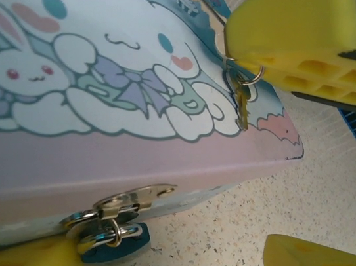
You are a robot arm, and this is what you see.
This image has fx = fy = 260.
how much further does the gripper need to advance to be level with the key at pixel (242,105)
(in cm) 2.4 cm
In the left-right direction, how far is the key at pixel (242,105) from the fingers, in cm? right 2.5 cm
